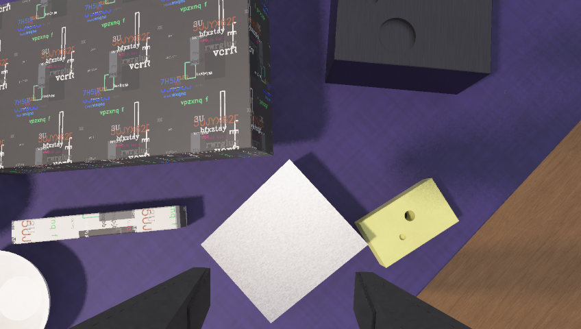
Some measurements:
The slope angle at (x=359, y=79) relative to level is 90°.
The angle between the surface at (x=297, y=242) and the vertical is 68°.
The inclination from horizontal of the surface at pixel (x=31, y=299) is 0°.
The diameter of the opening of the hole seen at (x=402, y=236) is 6 millimeters.
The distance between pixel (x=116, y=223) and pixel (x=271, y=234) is 122 millimeters.
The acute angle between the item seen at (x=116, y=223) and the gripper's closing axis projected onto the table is 7°.
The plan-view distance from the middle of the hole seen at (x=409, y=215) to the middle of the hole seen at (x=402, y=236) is 19 millimeters.
